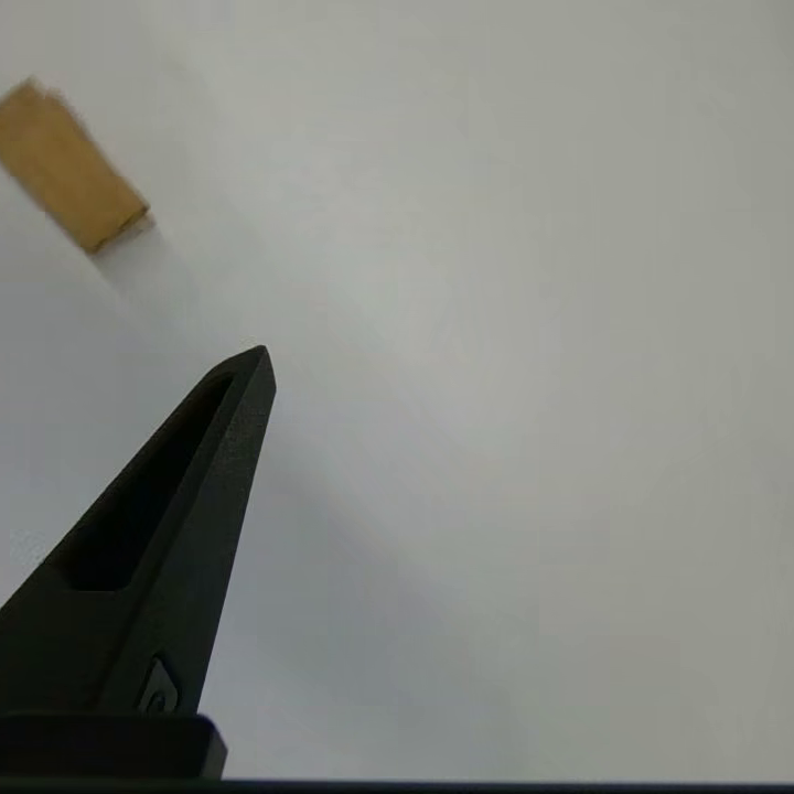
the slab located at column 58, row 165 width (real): 3.5 cm
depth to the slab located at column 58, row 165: 28.4 cm
